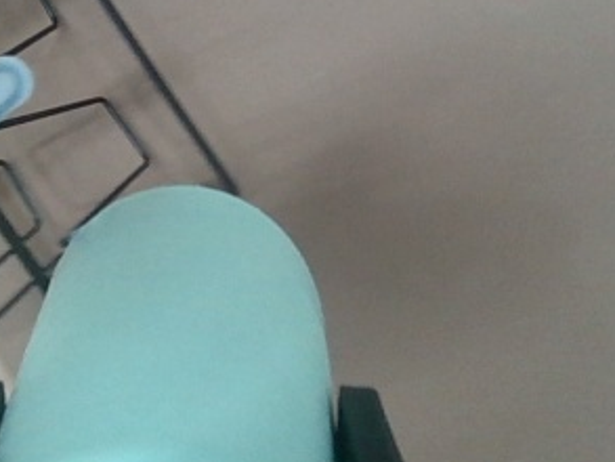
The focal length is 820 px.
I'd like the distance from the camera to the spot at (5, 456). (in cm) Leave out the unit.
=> 12.5
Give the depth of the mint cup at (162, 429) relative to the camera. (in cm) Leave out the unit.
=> 11.7
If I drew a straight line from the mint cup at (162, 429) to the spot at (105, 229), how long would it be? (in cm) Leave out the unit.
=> 6.8
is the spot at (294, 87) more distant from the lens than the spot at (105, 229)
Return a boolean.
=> True
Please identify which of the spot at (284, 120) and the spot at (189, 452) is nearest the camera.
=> spot at (189, 452)
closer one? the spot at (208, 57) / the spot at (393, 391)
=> spot at (208, 57)
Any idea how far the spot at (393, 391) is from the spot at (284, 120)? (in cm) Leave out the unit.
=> 17.0
